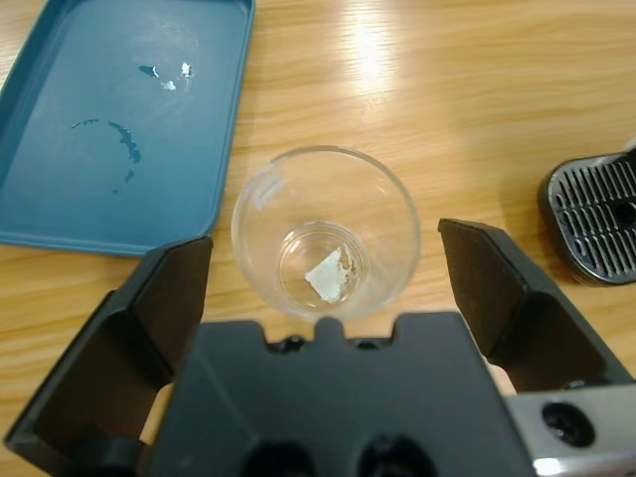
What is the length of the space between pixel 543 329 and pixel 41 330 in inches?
9.69

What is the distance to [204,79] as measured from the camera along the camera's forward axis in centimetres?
22.0

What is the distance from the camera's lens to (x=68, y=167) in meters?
0.198

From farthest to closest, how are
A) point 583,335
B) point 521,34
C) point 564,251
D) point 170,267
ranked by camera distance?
point 521,34, point 564,251, point 170,267, point 583,335

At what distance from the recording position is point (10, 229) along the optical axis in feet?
0.606

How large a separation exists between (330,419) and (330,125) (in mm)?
216

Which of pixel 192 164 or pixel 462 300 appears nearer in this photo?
pixel 462 300

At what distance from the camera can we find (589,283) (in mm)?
183

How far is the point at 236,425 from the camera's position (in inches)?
1.68

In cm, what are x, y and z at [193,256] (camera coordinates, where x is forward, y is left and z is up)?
(10.4, 4.6, 0.0)

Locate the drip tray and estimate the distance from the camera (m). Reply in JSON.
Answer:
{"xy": [593, 220], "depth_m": 0.182}

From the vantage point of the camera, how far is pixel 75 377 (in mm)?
59

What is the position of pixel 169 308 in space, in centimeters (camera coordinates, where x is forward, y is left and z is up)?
(8.8, 4.6, -1.5)

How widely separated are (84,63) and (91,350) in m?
0.266

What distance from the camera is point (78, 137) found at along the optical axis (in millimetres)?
204

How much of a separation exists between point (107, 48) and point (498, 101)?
310mm

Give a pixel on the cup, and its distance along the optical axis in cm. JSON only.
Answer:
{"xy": [327, 232], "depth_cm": 19.8}

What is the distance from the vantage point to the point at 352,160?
0.398 ft

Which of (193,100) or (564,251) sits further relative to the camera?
(193,100)
